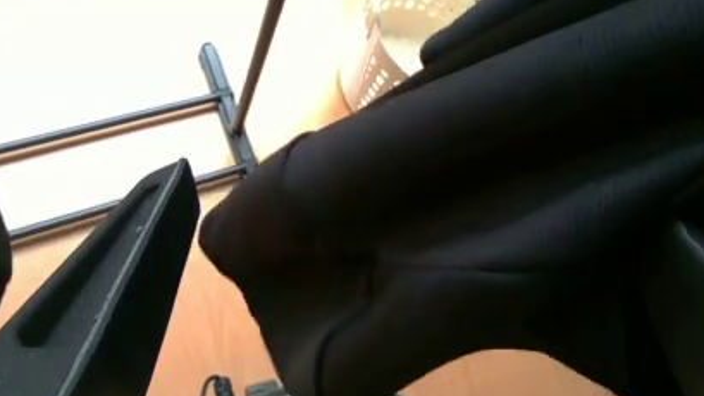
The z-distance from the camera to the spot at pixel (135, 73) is 1188 mm.
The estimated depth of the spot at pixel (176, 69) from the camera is 1214 mm.
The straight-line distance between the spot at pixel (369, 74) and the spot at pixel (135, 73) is 499 mm.
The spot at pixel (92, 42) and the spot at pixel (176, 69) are 176 mm apart.
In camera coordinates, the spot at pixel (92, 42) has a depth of 1181 mm.
